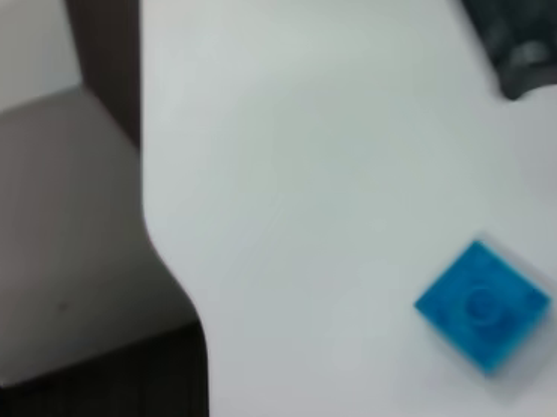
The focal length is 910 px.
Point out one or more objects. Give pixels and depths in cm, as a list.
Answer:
- blue block (483, 303): 29.1 cm

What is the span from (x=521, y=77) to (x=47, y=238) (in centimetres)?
65.2

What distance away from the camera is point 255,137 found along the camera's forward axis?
0.349m

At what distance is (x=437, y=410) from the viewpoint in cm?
29.1

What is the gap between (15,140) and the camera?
663mm

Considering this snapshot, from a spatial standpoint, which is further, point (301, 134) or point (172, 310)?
point (172, 310)

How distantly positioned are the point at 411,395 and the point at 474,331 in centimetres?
2.9

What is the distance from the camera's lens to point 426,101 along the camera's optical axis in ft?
1.104

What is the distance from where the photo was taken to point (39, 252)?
2.700 feet

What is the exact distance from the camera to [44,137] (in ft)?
2.189

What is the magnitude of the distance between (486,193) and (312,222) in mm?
62

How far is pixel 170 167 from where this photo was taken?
35.3 centimetres

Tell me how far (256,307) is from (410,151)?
0.260 feet

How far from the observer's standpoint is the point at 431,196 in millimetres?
321

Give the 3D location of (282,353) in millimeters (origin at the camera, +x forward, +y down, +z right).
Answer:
(312, 49, 1)

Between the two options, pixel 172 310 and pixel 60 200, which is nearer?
pixel 60 200

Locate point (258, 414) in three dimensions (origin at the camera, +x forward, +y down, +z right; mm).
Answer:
(305, 68, -7)

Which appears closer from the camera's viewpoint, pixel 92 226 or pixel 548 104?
pixel 548 104
